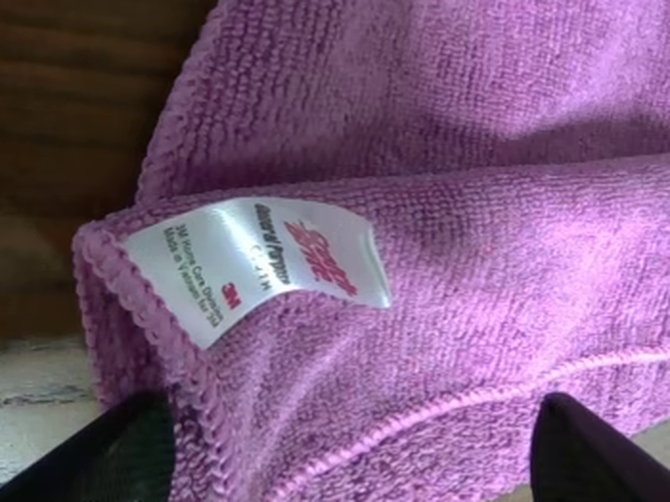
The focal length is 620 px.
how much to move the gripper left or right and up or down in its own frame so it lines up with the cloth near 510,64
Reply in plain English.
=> The gripper should go 3.5 cm to the right and 4.0 cm up.
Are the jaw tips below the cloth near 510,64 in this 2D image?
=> Yes.
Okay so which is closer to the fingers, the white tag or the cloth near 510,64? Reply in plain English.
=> Closer one's the white tag.
